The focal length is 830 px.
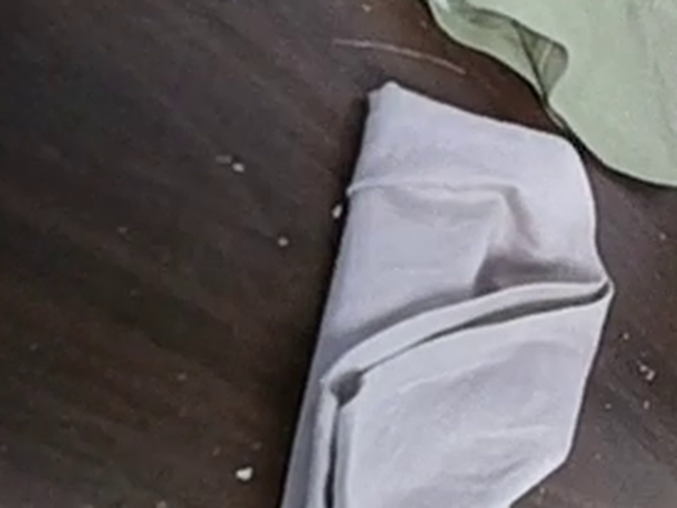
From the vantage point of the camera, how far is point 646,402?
32.8 cm

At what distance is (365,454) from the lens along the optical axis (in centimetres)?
22.7

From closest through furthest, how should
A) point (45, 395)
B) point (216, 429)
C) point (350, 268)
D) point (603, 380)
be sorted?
point (45, 395)
point (216, 429)
point (350, 268)
point (603, 380)

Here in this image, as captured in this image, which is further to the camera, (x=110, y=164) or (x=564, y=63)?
(x=564, y=63)

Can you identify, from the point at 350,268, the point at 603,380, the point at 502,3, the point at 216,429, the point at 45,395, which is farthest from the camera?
the point at 603,380

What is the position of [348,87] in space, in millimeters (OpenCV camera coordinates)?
(4, -51, 256)

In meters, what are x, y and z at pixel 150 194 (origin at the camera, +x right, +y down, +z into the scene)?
(-0.049, -0.016, 0.214)

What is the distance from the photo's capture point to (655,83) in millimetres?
351

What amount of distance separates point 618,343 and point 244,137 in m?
0.18

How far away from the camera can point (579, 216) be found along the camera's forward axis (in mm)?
264

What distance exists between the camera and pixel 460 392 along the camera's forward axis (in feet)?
0.79

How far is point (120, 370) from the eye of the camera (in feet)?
0.67

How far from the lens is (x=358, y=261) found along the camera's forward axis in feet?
0.78

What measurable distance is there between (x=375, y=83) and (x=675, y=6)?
0.20 metres

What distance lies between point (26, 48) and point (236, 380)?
10.5 cm

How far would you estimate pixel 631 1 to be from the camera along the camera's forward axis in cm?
34.8

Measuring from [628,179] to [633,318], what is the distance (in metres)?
0.06

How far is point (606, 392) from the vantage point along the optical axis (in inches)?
12.32

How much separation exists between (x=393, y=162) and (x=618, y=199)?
130 millimetres

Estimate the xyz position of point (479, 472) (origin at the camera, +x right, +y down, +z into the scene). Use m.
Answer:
(0.042, 0.062, 0.233)

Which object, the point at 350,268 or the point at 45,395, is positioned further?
the point at 350,268

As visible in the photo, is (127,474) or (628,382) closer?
(127,474)

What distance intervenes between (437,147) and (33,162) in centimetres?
11.8
